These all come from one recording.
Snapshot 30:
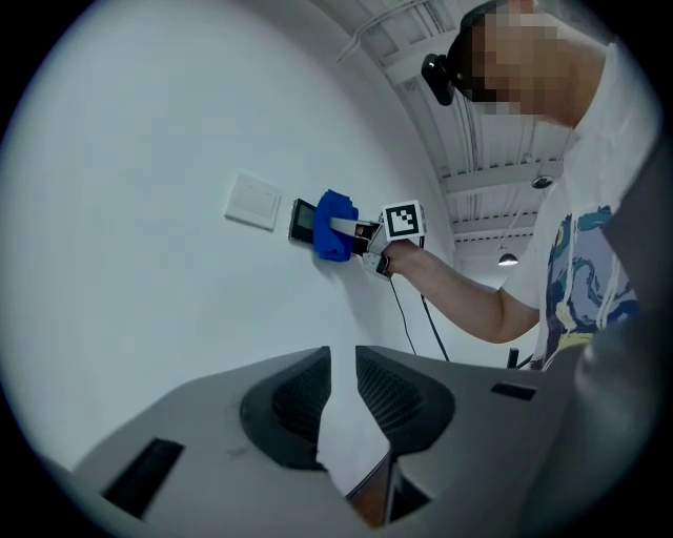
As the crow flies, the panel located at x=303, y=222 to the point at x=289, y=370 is 299 mm.
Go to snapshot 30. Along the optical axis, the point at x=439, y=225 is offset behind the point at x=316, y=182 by 1460 mm.
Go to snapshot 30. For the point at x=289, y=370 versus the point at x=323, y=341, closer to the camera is the point at x=289, y=370.
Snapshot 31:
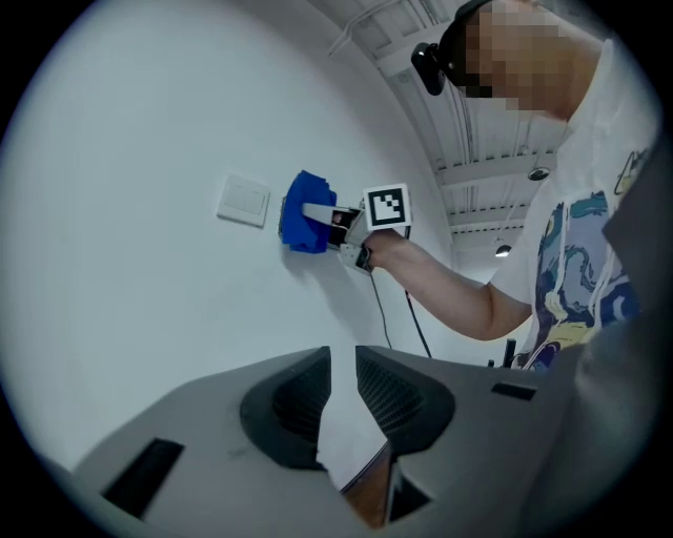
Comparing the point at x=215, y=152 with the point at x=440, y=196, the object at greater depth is the point at x=440, y=196.
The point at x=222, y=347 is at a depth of 226 mm.
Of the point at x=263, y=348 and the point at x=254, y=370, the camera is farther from the point at x=263, y=348.
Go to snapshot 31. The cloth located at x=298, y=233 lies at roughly 294 mm from the camera.
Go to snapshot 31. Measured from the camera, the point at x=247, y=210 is 264 mm away.
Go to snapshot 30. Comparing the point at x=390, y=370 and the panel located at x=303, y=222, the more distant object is the panel located at x=303, y=222.
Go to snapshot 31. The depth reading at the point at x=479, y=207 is 2756 mm.
